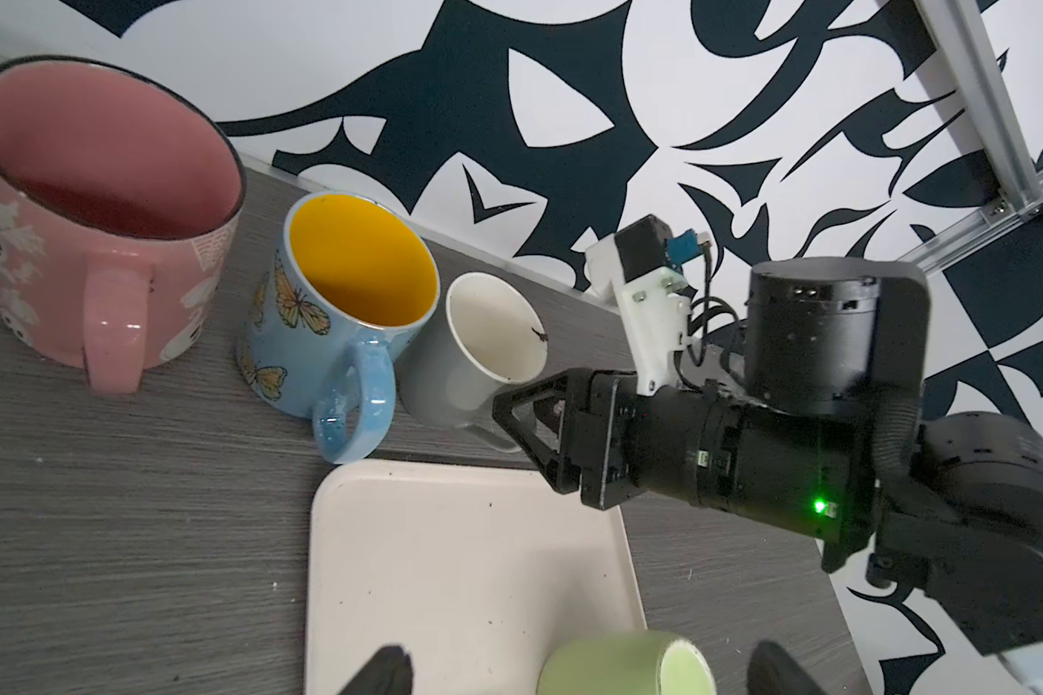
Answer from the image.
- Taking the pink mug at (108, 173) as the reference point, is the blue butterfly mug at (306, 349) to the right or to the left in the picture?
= right
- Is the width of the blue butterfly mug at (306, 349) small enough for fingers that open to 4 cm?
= No
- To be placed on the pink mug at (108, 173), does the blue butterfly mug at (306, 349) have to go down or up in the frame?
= up
